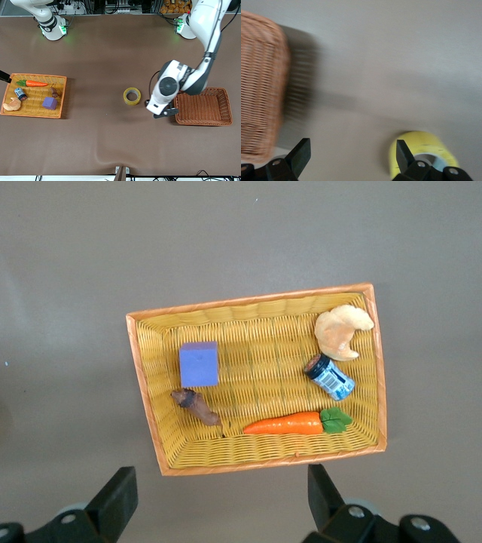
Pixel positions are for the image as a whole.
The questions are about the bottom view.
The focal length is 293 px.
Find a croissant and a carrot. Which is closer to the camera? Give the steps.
Croissant: at (343, 328), depth ≈ 46.4 cm
Carrot: at (286, 424), depth ≈ 52.5 cm
Compare the depths: 46.4 < 52.5
Answer: croissant
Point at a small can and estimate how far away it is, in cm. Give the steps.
Pixel: (331, 376)
Endpoints: (311, 360), (348, 395)
Span in the image = √((348 - 311)² + (395 - 360)²) = 51 px
Real span ≈ 8.5 cm
Distance from the camera = focal length · real span / span in the image = 293 · 8.5 / 51 = 48.8 cm
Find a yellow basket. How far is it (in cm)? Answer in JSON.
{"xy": [263, 462], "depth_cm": 50.0}
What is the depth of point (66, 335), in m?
0.531
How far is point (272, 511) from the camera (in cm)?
58.2
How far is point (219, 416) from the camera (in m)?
0.544
